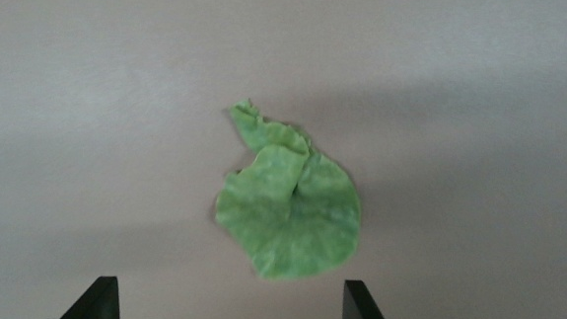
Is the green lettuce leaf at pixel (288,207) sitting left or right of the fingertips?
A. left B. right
B

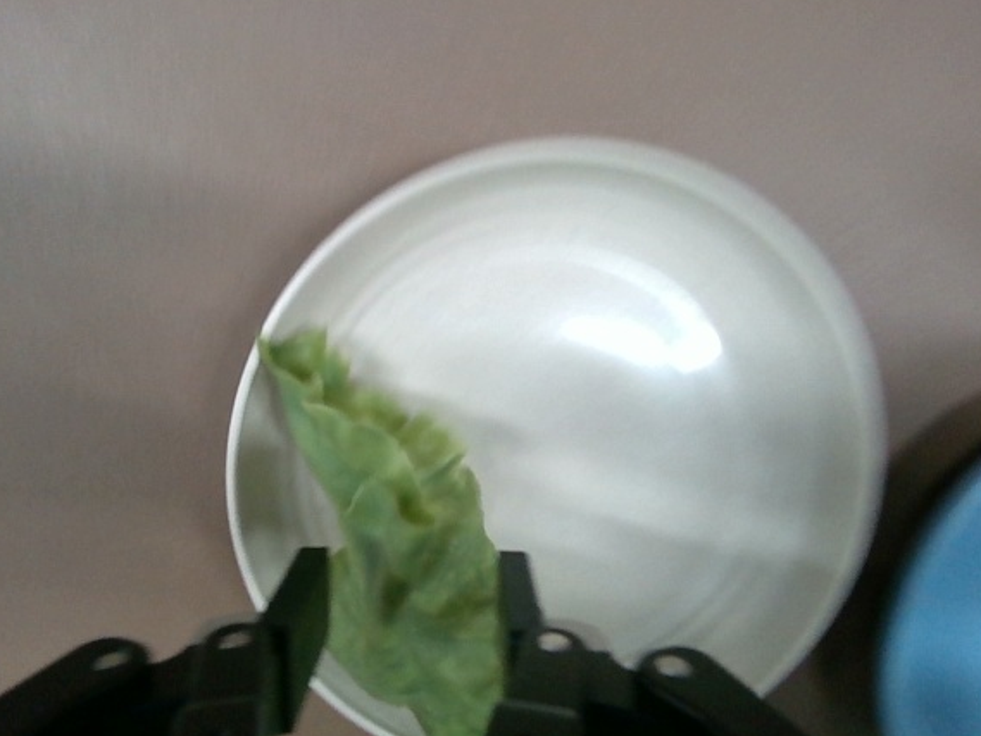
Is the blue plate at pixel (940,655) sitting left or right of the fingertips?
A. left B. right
B

